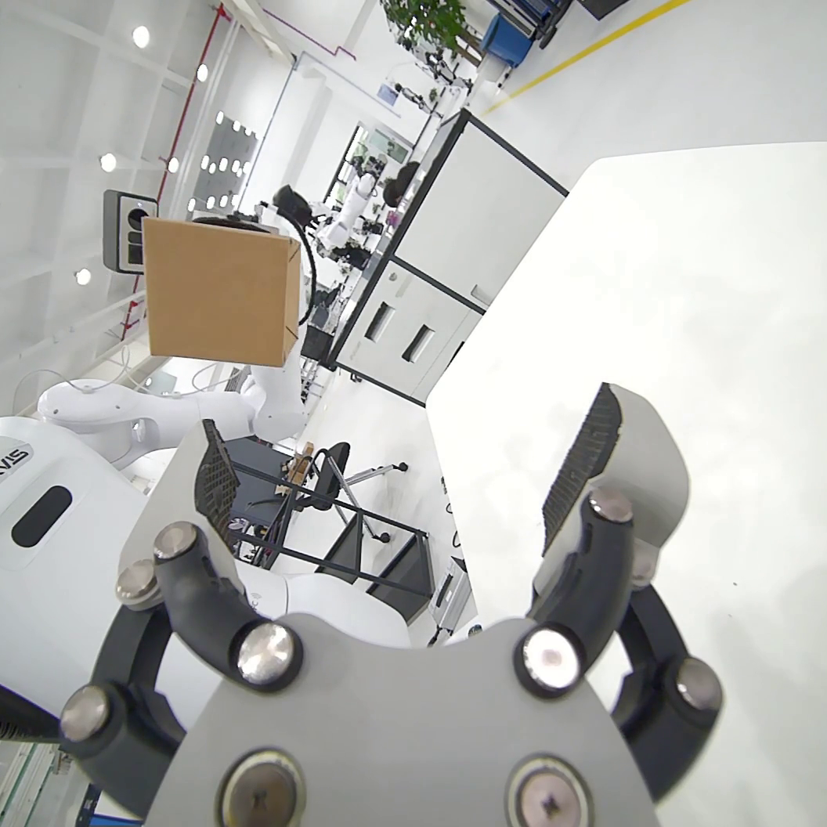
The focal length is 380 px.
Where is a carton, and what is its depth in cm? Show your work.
Location: (222, 293)
Edge pixels: (212, 359), (224, 227)
Size in pixels = √((224 - 212)² + (359 - 227)²) = 133 px
Physical size ≈ 7.8 cm
Depth = focal length × physical size / size in pixels = 380 × 7.8 / 133 = 22.3 cm
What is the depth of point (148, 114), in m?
5.132
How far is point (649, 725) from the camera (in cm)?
6.2
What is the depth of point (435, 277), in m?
1.008
